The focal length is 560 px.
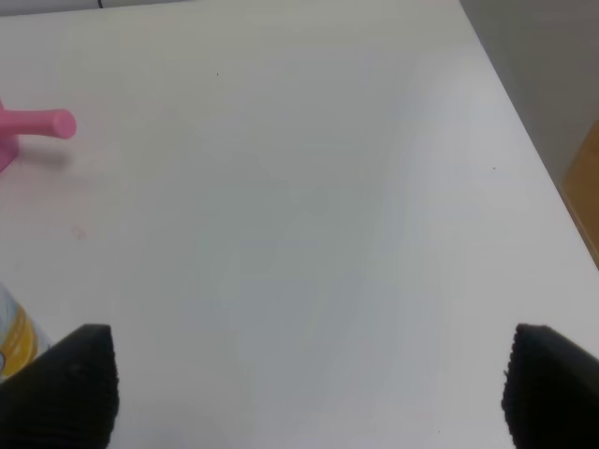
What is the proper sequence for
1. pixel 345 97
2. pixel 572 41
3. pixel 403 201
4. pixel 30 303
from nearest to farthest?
pixel 30 303 → pixel 403 201 → pixel 345 97 → pixel 572 41

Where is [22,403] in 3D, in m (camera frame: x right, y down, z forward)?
(-0.041, 0.027, 0.086)

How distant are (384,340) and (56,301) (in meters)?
0.232

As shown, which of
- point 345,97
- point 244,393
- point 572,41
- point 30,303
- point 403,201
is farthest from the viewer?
point 572,41

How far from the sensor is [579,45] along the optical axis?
1130mm

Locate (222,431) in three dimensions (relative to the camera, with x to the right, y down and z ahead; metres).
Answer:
(-0.046, 0.124, 0.345)

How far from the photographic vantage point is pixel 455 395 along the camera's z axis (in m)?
0.359

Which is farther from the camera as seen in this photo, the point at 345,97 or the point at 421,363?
the point at 345,97

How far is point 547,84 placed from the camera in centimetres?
110.8

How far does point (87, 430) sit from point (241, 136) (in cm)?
42.0

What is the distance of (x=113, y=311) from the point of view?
0.399 m

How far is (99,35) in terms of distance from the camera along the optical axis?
61.1cm

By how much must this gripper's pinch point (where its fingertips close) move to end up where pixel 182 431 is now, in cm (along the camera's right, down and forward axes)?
(-7.5, 9.3, 22.6)

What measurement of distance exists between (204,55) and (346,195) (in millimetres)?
237

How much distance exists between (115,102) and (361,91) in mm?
236

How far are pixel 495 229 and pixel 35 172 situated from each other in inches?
15.08

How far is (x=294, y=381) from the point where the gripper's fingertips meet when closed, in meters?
0.254

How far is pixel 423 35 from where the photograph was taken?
1.977 ft

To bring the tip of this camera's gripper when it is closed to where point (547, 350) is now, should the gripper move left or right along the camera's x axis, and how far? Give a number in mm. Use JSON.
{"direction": "right", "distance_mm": 43}

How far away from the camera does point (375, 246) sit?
432 mm

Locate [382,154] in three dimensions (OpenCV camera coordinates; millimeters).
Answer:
(74, -64, 493)

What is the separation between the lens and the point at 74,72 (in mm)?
571

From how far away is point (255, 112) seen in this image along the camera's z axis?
0.530 meters

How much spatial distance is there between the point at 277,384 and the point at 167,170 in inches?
8.53

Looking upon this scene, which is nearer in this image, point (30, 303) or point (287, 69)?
point (30, 303)

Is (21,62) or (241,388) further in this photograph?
(21,62)

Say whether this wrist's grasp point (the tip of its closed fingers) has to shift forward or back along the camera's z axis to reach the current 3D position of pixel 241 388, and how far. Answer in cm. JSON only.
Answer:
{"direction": "forward", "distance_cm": 24.2}
